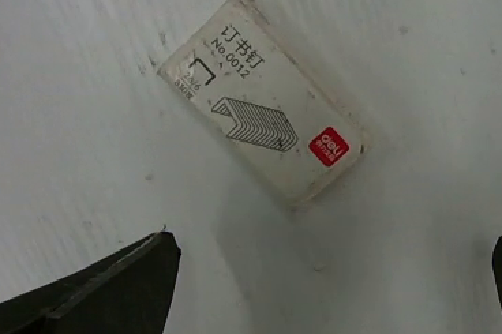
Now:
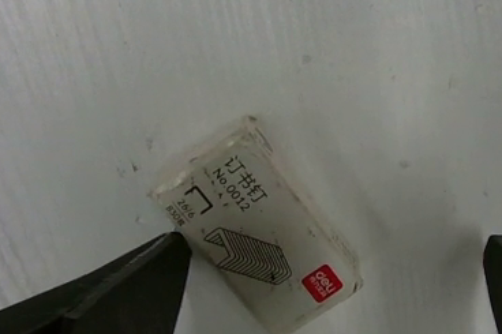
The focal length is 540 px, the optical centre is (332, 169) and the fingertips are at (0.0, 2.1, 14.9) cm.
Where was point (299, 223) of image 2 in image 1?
[298, 85]
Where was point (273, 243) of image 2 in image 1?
[276, 108]
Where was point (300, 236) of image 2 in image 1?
[301, 99]
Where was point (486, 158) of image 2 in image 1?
[488, 14]
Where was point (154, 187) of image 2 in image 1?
[164, 67]
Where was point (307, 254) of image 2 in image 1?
[310, 117]
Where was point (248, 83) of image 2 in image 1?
out of view
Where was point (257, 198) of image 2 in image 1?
[255, 64]
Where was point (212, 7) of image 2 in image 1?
out of view
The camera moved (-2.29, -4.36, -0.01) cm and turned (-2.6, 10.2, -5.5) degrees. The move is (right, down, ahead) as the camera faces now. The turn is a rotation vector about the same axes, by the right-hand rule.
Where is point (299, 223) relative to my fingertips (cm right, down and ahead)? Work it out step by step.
Match in image 1: (298, 85)
Lens distortion: small
With the camera's turn undone = (298, 85) rotated by (2.6, -10.2, 5.5) degrees = (209, 49)
Parallax in y = 49 - 223 = -174 px
Pixels from centre = 49 - 169 = -120 px
Depth = (focal length * move down - pixels from centre * move ahead) / parallax = (540 * (-4.36) - (-120) * (-0.01)) / (-174) = (-2354.4 - 1.2) / (-174) = -2355.6 / (-174) = 13.5 cm
Right of the camera = (x - centre x) * depth / focal length = (299 - 332) * 13.5 / 540 = -0.8 cm
Down from the camera = (y - centre y) * depth / focal length = (223 - 169) * 13.5 / 540 = 1.4 cm
Offset = (right, down, depth) - fingertips = (-0.8, 1.4, 13.5) - (0.0, 2.1, 14.9) = (-0.8, -0.7, -1.4) cm
Would the fingertips close on that exact spot? maybe
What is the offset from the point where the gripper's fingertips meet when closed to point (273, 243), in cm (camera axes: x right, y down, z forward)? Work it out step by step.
Match in image 1: (276, 108)
Lens distortion: small
With the camera's turn undone = (276, 108) rotated by (2.6, -10.2, 5.5) degrees = (183, 70)
Parallax in y = 70 - 243 = -173 px
Pixels from centre = 70 - 169 = -99 px
Depth = (focal length * move down - pixels from centre * move ahead) / parallax = (540 * (-4.36) - (-99) * (-0.01)) / (-173) = (-2354.4 - 0.99) / (-173) = -2355.39 / (-173) = 13.6 cm
Right of the camera = (x - centre x) * depth / focal length = (273 - 332) * 13.6 / 540 = -1.5 cm
Down from the camera = (y - centre y) * depth / focal length = (243 - 169) * 13.6 / 540 = 1.9 cm
Offset = (right, down, depth) - fingertips = (-1.5, 1.9, 13.6) - (0.0, 2.1, 14.9) = (-1.5, -0.2, -1.3) cm
Would the fingertips close on that exact spot? maybe
